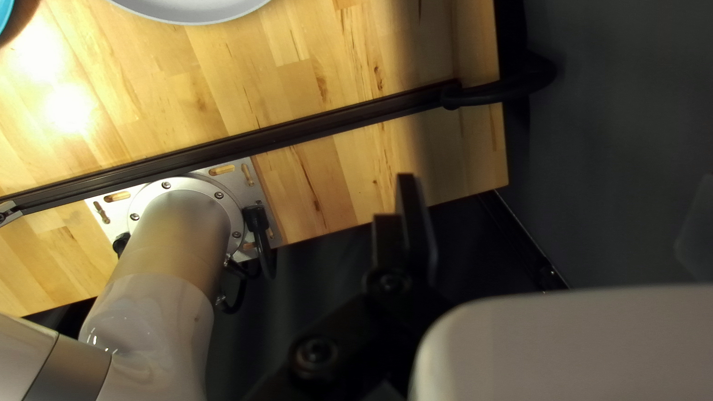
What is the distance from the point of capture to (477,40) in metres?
0.48

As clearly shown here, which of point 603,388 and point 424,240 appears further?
point 424,240

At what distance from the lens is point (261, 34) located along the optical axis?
456 mm

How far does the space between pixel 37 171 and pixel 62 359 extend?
298 millimetres

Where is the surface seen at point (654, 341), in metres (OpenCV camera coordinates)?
(0.044, 0.021, 0.069)

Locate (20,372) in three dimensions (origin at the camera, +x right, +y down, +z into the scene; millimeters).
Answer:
(-189, 97, 267)

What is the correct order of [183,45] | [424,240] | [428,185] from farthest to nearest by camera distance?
1. [428,185]
2. [183,45]
3. [424,240]

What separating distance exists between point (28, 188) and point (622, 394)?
23.24 inches

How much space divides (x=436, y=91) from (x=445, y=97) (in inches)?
0.85

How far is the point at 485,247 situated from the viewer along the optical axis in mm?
805

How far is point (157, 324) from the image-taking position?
35.5cm

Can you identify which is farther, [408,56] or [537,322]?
[408,56]

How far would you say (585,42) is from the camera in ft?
1.55

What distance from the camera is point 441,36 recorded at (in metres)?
0.48

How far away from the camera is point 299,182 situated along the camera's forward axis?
54.1 centimetres

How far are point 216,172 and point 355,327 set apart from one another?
1.483 ft

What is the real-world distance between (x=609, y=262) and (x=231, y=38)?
0.49 metres

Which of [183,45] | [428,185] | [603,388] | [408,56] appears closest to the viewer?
[603,388]

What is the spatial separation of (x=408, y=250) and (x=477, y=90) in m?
0.40

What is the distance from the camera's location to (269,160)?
522 millimetres

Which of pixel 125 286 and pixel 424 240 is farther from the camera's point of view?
pixel 125 286

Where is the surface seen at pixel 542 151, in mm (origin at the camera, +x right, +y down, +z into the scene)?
(252, -66, 636)

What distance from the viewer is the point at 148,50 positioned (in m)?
0.45
